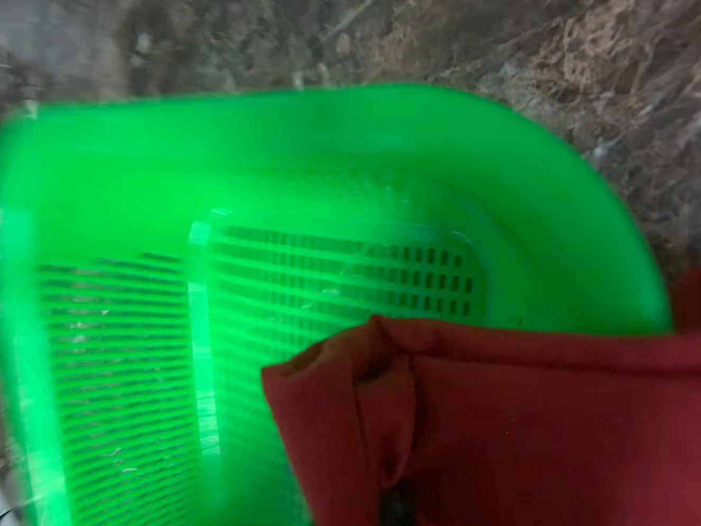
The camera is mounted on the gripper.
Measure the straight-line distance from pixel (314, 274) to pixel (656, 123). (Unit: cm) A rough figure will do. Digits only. 16
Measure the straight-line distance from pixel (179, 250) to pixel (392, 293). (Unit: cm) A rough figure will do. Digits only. 14
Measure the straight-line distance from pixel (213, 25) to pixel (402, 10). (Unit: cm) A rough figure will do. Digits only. 12
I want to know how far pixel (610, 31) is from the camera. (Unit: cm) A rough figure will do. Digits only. 14
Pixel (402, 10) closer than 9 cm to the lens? No.
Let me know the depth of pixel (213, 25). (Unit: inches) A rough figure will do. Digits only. 9
